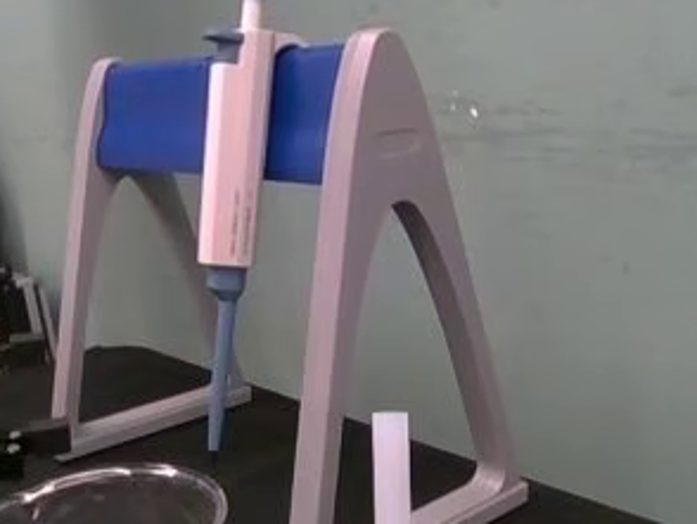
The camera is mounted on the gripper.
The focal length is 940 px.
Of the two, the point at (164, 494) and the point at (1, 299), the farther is the point at (1, 299).
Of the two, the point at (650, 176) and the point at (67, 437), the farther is the point at (650, 176).
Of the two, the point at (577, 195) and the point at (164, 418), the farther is the point at (577, 195).
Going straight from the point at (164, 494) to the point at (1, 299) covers 37.4 inches.
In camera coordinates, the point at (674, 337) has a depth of 30.3 inches.
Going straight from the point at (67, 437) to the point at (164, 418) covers 9.8 inches.
